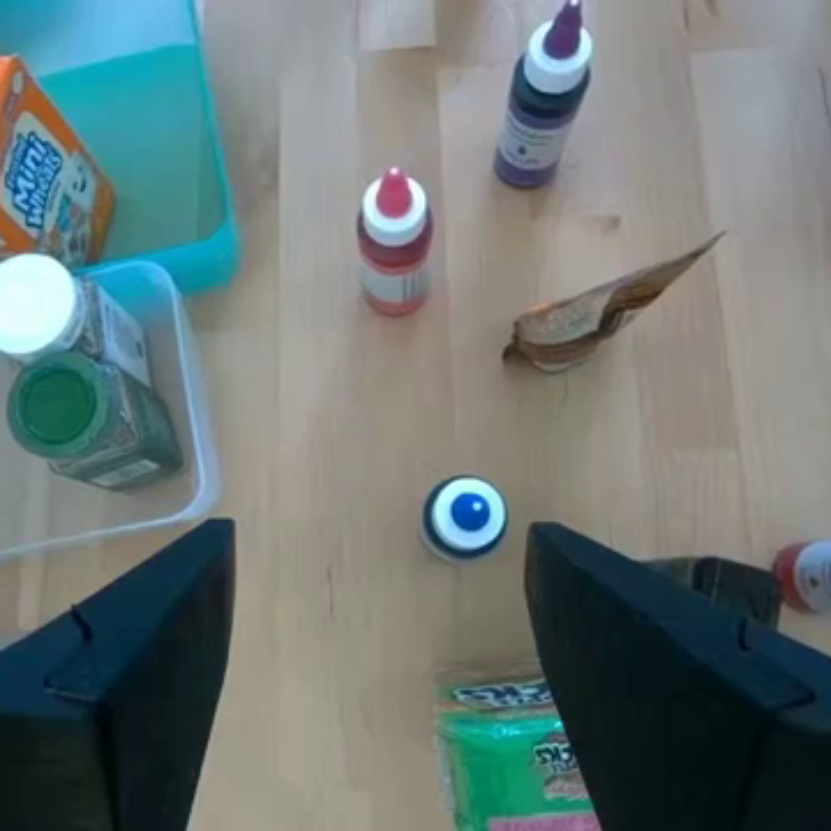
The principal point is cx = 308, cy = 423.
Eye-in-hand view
Using camera axes x right, y down, z forward, what displacement in inches would take the gripper's fingertips to the green packet?
(2.2, 3.7, 5.3)
Where does the green jar lie, in inches, relative to the point between the gripper's closed fingertips? Use camera axes x right, y down, z forward.
(-3.9, -0.8, 7.5)
